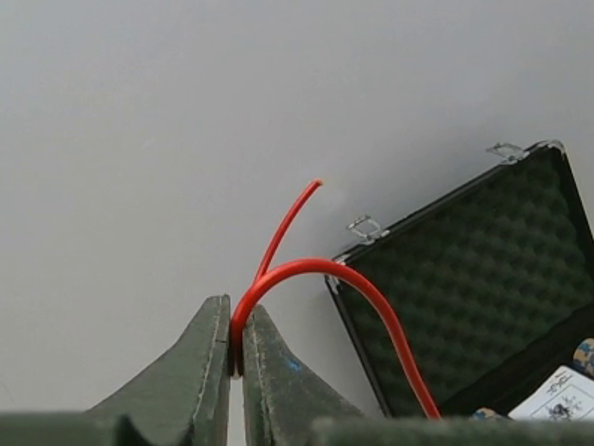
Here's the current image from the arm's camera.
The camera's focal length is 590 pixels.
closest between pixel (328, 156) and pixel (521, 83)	pixel (328, 156)
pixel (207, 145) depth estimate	19.8 inches
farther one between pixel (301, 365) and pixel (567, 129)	pixel (567, 129)
